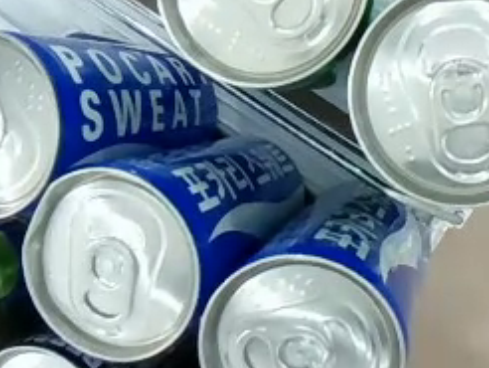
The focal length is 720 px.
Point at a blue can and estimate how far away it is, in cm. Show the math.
Pixel: (305, 333)
Opposite edges: (215, 294), (408, 334)
Span in pixels = √((408 − 215)² + (334 − 294)²) = 197 px
True span ≈ 4.8 cm
Depth = focal length × true span ÷ span in pixels = 720 × 4.8 ÷ 197 = 17.5 cm
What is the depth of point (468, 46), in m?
0.158
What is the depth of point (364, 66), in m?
0.161
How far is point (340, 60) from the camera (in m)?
0.168
